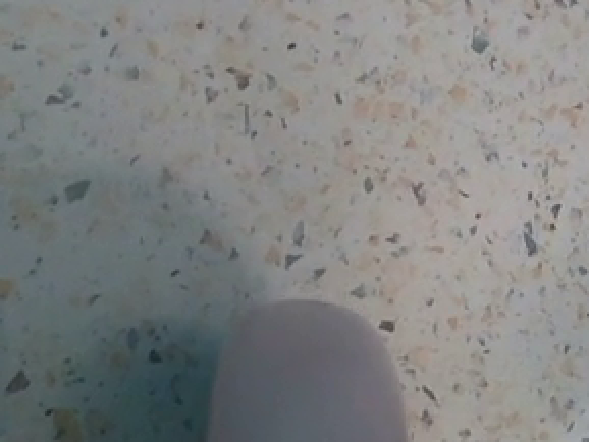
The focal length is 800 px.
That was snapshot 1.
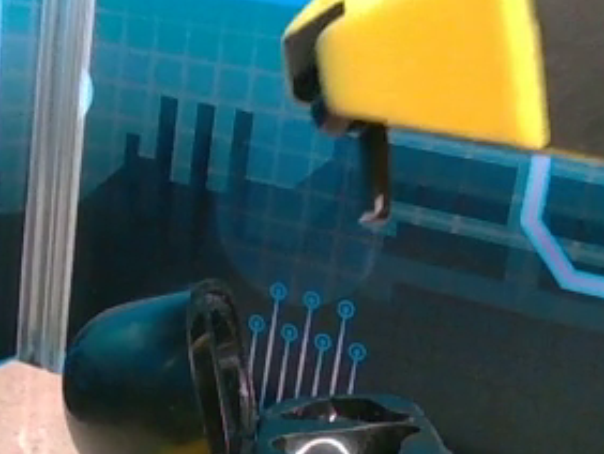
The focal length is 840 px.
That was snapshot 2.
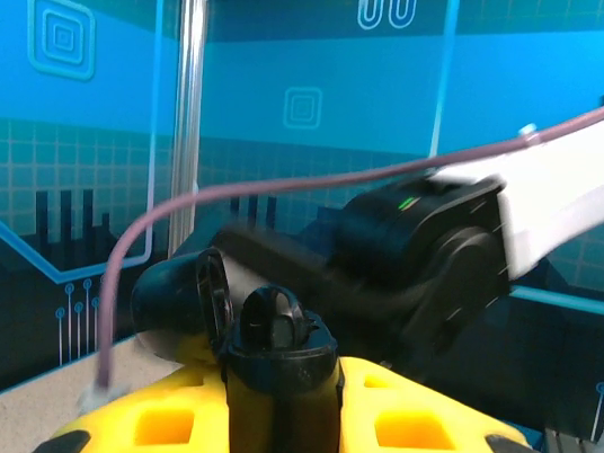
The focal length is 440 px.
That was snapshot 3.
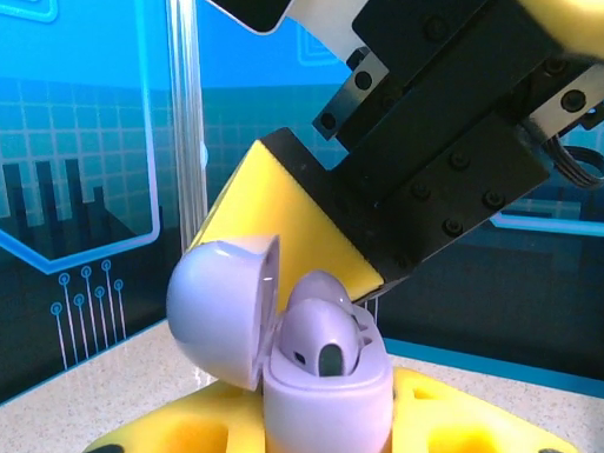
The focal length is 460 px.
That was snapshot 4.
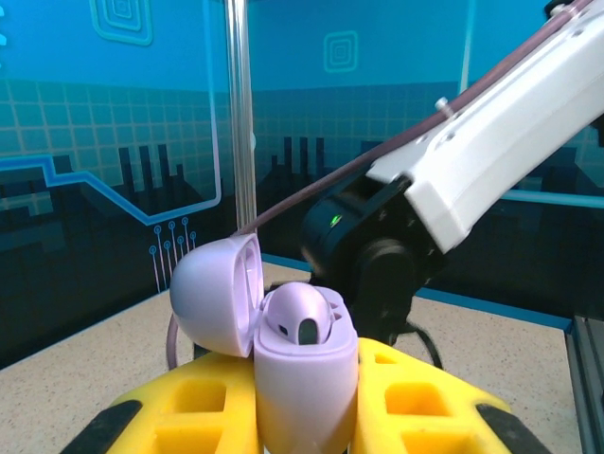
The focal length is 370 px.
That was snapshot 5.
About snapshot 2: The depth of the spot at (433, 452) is 8 centimetres.
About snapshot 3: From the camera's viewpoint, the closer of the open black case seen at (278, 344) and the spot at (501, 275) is the open black case seen at (278, 344).
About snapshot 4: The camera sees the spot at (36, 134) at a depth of 63 centimetres.
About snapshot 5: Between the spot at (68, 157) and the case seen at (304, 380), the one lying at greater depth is the spot at (68, 157).
